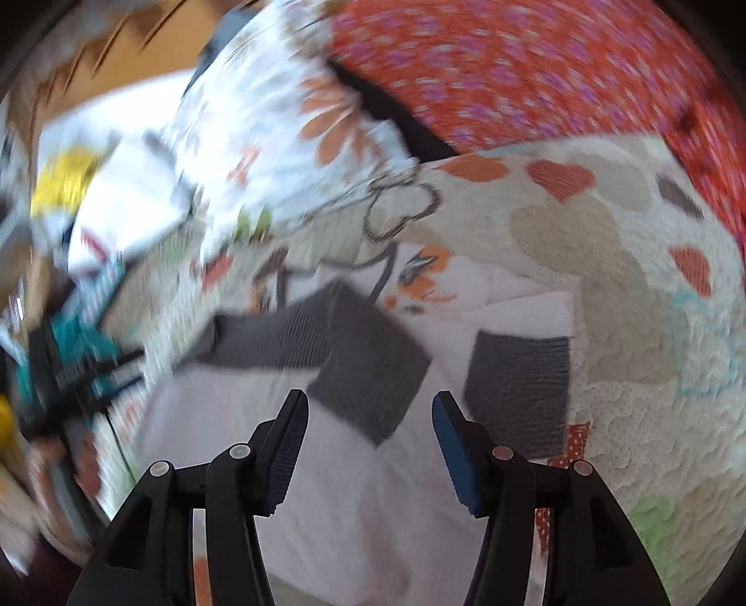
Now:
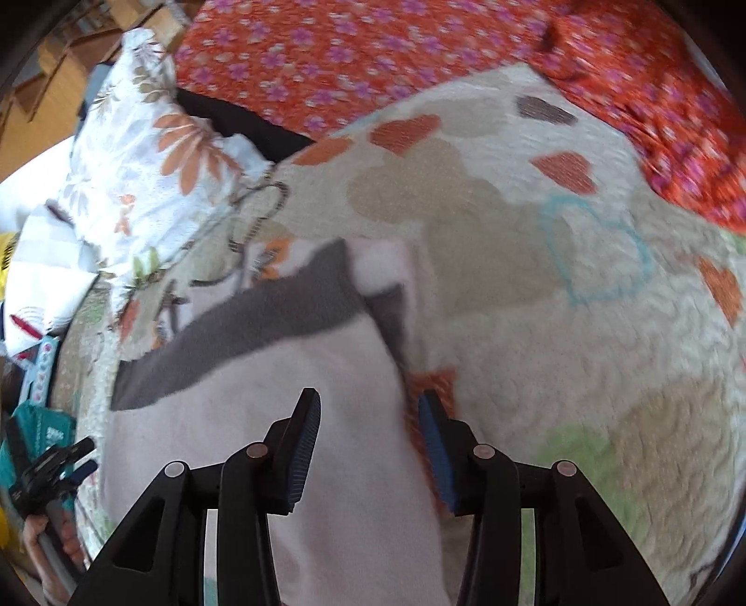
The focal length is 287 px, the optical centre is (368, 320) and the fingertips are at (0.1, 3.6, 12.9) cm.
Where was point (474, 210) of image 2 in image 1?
[622, 282]
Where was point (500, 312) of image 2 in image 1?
[630, 384]
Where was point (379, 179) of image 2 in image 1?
[540, 220]
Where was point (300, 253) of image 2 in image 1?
[460, 271]
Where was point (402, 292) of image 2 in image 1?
[566, 345]
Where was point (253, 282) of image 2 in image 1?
[402, 283]
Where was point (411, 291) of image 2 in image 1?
[572, 346]
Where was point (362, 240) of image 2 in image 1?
[525, 278]
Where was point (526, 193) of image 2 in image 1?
[662, 280]
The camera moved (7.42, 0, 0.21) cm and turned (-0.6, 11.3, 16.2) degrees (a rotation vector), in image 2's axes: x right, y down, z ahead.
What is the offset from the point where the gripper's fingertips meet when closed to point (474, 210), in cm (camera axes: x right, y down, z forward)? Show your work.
Same point in image 1: (622, 282)
Lens distortion: too large to triangulate
Depth by eye: about 19.5 cm
Right of the camera: about 8.0 cm
Down from the camera: about -8.3 cm
From the fingertips = (right, down, depth) - fingertips = (8.0, -8.3, 19.5) - (0.1, 3.6, 12.9) = (7.9, -11.9, 6.6) cm
Between the fingers? no
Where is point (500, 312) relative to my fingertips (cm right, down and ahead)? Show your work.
Same point in image 1: (630, 384)
Lens distortion: too large to triangulate
Depth by eye: about 15.9 cm
Right of the camera: about 7.9 cm
Down from the camera: about -0.5 cm
From the fingertips = (right, down, depth) - fingertips = (7.9, -0.5, 15.9) - (0.1, 3.6, 12.9) = (7.8, -4.1, 3.0) cm
Between the fingers? no
